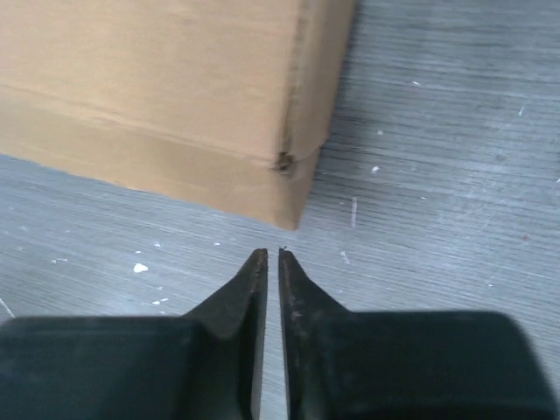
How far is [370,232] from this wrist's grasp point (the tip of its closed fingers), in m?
0.059

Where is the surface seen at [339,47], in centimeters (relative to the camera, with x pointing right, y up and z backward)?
(2.5, 6.6, -13.6)

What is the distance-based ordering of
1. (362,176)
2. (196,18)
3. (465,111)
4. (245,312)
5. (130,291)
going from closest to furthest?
(245,312) < (196,18) < (465,111) < (362,176) < (130,291)

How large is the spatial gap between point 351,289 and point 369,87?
10.6 cm

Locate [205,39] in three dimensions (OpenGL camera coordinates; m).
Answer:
(-0.022, 0.054, -0.106)

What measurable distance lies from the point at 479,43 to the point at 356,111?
54 mm

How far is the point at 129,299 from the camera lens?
9.94 inches

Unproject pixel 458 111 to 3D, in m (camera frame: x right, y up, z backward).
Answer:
(0.079, 0.044, -0.147)

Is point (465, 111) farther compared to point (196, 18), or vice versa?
point (465, 111)

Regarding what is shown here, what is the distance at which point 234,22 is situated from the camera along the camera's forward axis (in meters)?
0.102

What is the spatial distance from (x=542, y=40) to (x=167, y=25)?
13.8 cm

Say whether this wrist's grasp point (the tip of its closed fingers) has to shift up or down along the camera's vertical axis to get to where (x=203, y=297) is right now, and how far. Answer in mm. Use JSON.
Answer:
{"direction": "down", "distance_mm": 38}

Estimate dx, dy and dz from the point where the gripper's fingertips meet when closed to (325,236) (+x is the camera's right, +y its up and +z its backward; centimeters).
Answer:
(2.9, 0.6, -3.7)

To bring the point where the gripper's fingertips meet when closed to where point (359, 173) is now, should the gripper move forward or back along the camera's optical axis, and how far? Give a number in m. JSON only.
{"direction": "forward", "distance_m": 0.020}

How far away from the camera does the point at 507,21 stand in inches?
5.16

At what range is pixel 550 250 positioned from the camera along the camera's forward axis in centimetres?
15.4

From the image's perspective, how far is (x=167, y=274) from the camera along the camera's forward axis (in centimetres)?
23.2

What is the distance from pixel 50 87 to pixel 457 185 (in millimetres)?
175

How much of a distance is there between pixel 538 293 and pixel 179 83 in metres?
0.184

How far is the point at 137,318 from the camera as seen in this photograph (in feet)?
0.115

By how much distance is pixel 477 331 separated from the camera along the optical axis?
0.034 metres

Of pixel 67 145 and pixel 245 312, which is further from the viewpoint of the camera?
pixel 67 145

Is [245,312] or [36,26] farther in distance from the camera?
[36,26]

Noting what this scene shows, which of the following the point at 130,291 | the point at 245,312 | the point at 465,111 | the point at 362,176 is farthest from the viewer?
the point at 130,291

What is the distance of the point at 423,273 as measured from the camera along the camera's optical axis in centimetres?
17.6

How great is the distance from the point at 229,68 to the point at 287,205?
0.054 meters

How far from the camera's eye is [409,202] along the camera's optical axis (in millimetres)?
166
